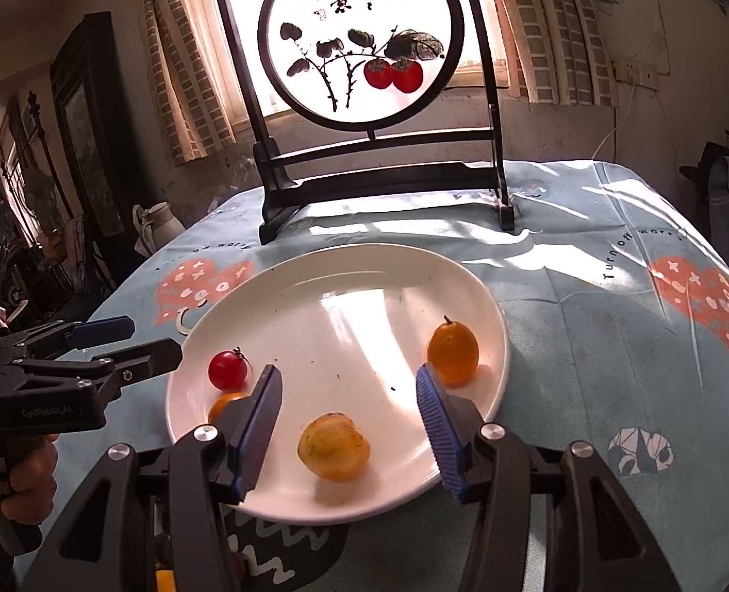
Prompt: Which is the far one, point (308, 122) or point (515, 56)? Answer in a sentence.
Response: That would be point (308, 122).

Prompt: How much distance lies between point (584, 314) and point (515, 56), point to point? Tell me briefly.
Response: About 0.806 m apart.

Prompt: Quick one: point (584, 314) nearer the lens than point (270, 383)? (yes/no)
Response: no

